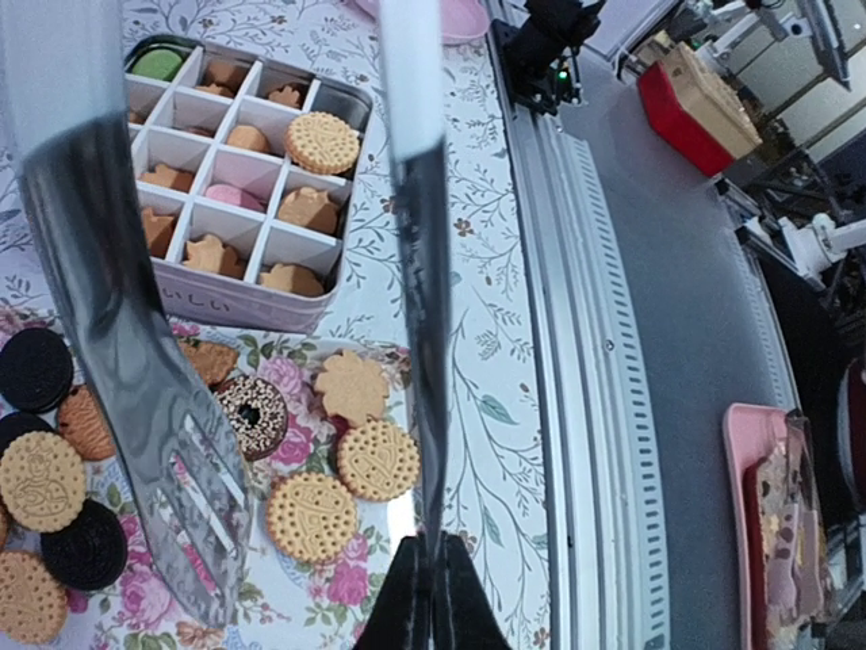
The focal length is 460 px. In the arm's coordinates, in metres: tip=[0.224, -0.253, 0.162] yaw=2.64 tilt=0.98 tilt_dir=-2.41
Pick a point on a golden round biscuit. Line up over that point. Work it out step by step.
Golden round biscuit: at (376, 454)
Going straight down, the gripper lands at: (303, 534)
Error right in the image: about 0.038 m
Error up in the image: about 0.047 m
Image right, in the arm's axes = (cos(yaw), sin(yaw)) = (cos(2.64), sin(2.64)) = (-0.877, 0.481)
Image up, in the arm's axes = (-sin(yaw), cos(yaw)) = (-0.481, -0.877)
Move = error right * image right + error up * image up = 0.038 * (-0.877, 0.481) + 0.047 * (-0.481, -0.877) = (-0.056, -0.023) m
Target = tip + move = (0.224, -0.253) + (-0.056, -0.023) = (0.168, -0.276) m
Length of the move = sqrt((-0.056)^2 + (-0.023)^2) = 0.061 m
Lined up to begin with (within 0.02 m)? 0.061 >= 0.02, so no
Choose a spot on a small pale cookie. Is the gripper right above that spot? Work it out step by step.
Small pale cookie: at (311, 515)
Going straight down, the gripper lands at: (303, 534)
Error right in the image: about 0.003 m
Error up in the image: about 0.011 m
Image right, in the arm's axes = (cos(yaw), sin(yaw)) = (cos(2.64), sin(2.64)) = (-0.877, 0.481)
Image up, in the arm's axes = (-sin(yaw), cos(yaw)) = (-0.481, -0.877)
Move = error right * image right + error up * image up = 0.003 * (-0.877, 0.481) + 0.011 * (-0.481, -0.877) = (-0.008, -0.008) m
Target = tip + move = (0.224, -0.253) + (-0.008, -0.008) = (0.216, -0.261) m
Length of the move = sqrt((-0.008)^2 + (-0.008)^2) = 0.011 m
Lined up (within 0.02 m)? 0.011 < 0.02, so yes
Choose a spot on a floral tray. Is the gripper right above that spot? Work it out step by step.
Floral tray: at (295, 605)
Going straight down, the gripper lands at: (303, 534)
Error right in the image: about -0.002 m
Error up in the image: about -0.040 m
Image right, in the arm's axes = (cos(yaw), sin(yaw)) = (cos(2.64), sin(2.64)) = (-0.877, 0.481)
Image up, in the arm's axes = (-sin(yaw), cos(yaw)) = (-0.481, -0.877)
Move = error right * image right + error up * image up = -0.002 * (-0.877, 0.481) + (-0.040) * (-0.481, -0.877) = (0.021, 0.034) m
Target = tip + move = (0.224, -0.253) + (0.021, 0.034) = (0.245, -0.219) m
Length of the move = sqrt(0.021^2 + 0.034^2) = 0.040 m
Lined up (within 0.02 m)? 0.040 >= 0.02, so no
